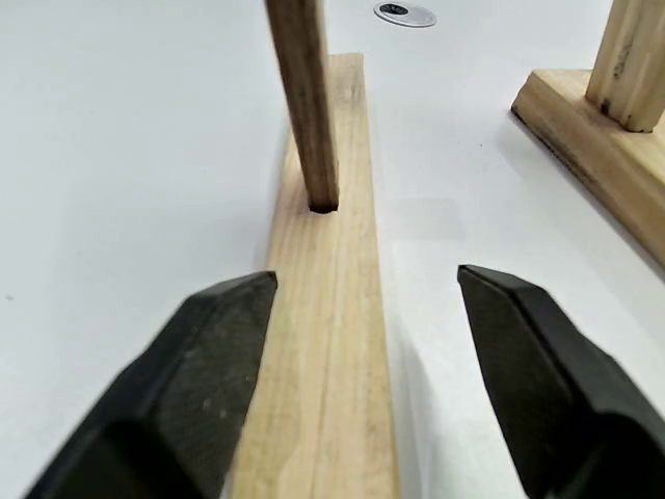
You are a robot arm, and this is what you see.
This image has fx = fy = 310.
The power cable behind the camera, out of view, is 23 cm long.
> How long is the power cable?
The power cable is 23 cm long.
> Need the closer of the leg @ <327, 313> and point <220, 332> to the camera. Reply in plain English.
Point <220, 332> is closer to the camera.
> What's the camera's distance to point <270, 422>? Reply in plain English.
That's 82 mm.
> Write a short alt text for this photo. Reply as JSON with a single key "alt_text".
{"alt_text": "A gripper's two dark fingers on either side of a wooden piece with an upright post, on a white surface"}
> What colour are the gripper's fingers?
Black or dark grey
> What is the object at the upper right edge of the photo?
It is a wooden piece with an upright wooden post standing on a flat wooden base.
